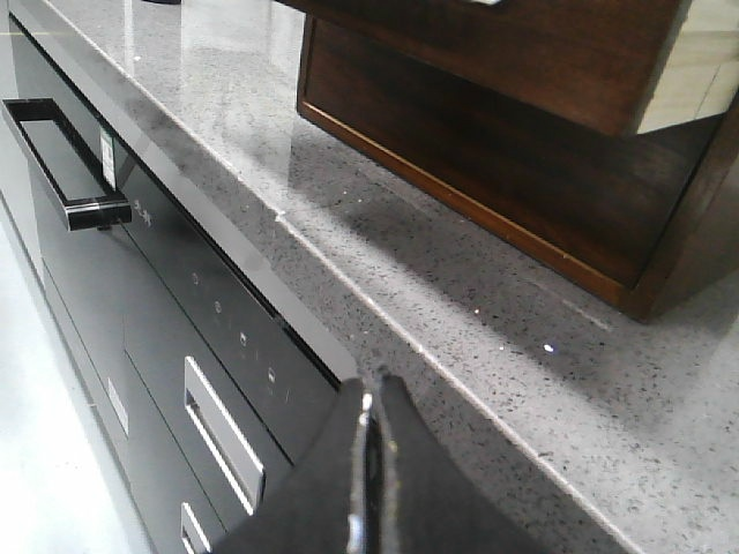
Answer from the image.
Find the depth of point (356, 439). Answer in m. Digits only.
0.088
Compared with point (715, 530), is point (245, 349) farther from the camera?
Yes.
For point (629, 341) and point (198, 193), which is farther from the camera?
point (198, 193)
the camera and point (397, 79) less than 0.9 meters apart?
Yes.
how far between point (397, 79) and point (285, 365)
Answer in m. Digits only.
0.224
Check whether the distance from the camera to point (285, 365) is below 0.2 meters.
No.
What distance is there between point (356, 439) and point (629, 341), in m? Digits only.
0.241
